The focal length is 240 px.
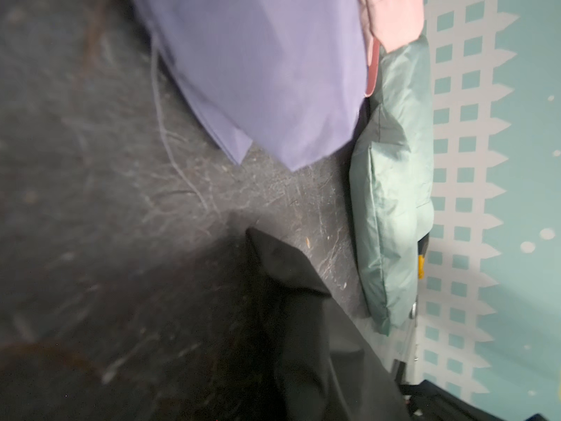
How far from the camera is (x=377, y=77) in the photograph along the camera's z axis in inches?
6.60

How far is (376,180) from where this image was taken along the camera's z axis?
124 millimetres

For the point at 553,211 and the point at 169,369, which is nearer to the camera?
the point at 169,369

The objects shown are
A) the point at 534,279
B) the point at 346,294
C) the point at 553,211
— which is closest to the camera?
the point at 346,294

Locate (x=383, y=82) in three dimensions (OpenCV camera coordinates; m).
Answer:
(0.077, -0.089, 0.167)

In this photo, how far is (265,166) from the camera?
0.304 ft

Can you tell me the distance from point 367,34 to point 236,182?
0.358 feet

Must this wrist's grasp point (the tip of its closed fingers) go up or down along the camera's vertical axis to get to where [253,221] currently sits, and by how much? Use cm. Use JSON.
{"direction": "up", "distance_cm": 4.4}

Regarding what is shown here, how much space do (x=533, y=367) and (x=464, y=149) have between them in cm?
44.0

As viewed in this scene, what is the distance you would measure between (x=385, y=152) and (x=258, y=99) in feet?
0.321

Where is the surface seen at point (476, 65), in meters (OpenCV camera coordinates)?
(0.398, -0.276, 0.438)

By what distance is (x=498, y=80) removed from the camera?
42.0 cm

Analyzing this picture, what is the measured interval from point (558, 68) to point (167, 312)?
0.656 metres

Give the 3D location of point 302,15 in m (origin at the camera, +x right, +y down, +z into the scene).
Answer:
(0.004, -0.034, 0.043)

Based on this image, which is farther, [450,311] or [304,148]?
[450,311]

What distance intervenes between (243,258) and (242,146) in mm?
37

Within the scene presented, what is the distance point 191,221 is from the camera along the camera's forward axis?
0.069 metres

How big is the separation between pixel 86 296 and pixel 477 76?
64.5cm

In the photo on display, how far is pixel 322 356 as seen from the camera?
0.075m

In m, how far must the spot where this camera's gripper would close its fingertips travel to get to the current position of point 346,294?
0.084

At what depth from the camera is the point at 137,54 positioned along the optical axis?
0.056 meters

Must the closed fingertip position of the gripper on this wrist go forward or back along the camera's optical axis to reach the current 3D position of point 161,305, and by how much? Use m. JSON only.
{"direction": "back", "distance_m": 0.032}

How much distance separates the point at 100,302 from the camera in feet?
0.176

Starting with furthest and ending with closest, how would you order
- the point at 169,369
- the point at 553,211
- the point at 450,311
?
the point at 450,311 → the point at 553,211 → the point at 169,369

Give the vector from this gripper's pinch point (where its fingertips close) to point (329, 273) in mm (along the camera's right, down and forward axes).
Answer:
(22, -12, 48)

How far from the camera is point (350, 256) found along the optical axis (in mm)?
172

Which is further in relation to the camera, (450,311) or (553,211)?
(450,311)
